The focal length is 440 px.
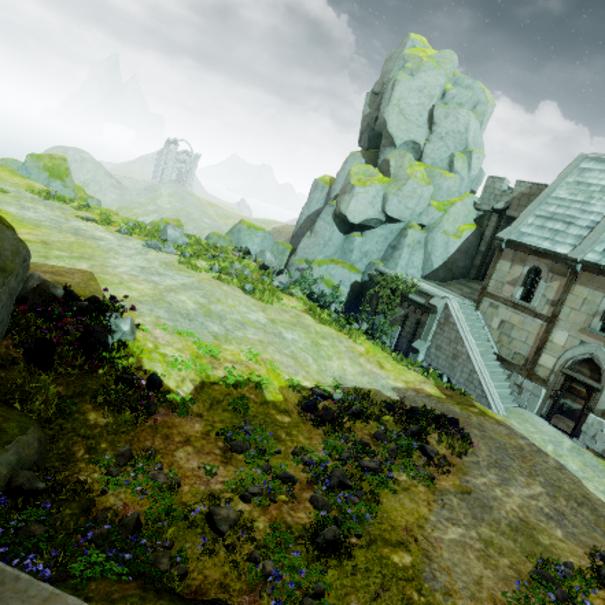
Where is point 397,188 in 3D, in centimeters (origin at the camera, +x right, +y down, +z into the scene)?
(607, -730, 2752)

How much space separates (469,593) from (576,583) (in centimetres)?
324

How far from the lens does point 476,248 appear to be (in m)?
29.3

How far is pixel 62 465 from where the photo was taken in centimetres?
891

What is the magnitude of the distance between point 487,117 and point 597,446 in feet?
77.1

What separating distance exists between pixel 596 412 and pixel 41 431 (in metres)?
20.5

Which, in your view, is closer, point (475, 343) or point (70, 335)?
point (70, 335)

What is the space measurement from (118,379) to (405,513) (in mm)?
7619

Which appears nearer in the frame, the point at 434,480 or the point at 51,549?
the point at 51,549

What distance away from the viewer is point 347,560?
870 centimetres

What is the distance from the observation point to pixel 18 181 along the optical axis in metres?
30.5

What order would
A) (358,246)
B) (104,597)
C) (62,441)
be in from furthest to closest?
(358,246)
(62,441)
(104,597)

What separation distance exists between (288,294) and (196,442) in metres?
14.4

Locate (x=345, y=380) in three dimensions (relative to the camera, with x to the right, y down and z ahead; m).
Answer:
(1.78, 3.16, 18.08)

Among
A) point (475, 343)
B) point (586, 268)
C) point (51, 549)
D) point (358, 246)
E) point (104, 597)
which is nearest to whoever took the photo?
point (104, 597)

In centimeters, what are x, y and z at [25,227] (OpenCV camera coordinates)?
(-1232, -342, 1984)

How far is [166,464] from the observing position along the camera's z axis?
9.76 m

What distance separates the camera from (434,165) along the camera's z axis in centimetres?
3000

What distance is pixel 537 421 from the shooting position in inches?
787

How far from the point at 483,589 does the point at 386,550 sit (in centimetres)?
210

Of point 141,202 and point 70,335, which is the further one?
point 141,202

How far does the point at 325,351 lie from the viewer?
63.9 ft

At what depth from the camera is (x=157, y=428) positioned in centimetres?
1062
